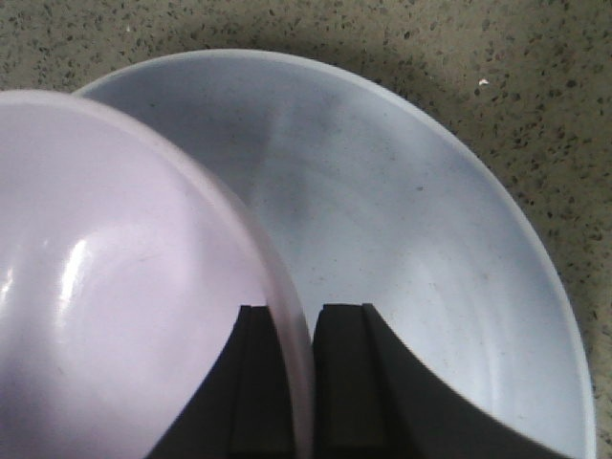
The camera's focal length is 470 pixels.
[request] Along the viewing direction, how far away is the spot at pixel x=141, y=79?
1) 9 centimetres
2) 5 centimetres
3) 17 centimetres
[reply] 3
[request] Next: the spot at pixel x=62, y=119 or the spot at pixel x=356, y=179, which is closer to the camera?
1) the spot at pixel x=356, y=179
2) the spot at pixel x=62, y=119
[reply] 2
[request] camera to the spot at pixel x=54, y=251 distance pls
1) 26 centimetres
2) 17 centimetres
[reply] 2
[request] Does the spot at pixel x=154, y=268 lie beyond 41 centimetres of the camera?
1) No
2) Yes
[reply] 1
[request] So which is further, the spot at pixel x=116, y=240 or the spot at pixel x=267, y=385?
1) the spot at pixel x=267, y=385
2) the spot at pixel x=116, y=240
[reply] 2
